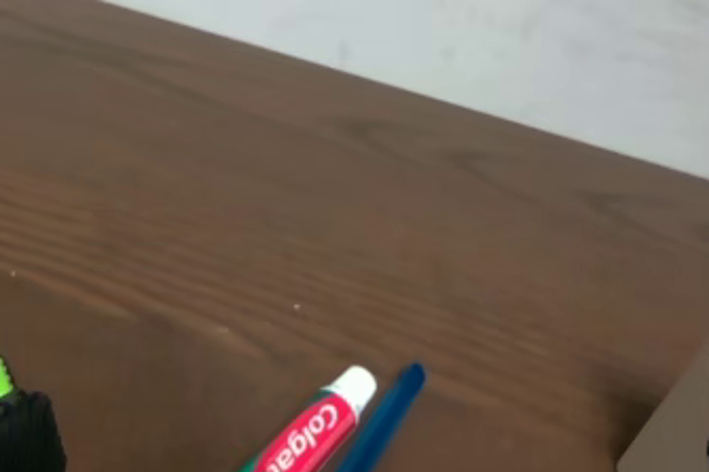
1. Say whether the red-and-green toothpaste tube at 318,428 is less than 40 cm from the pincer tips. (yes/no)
yes
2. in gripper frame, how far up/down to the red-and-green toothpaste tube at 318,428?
down by 13.6 cm
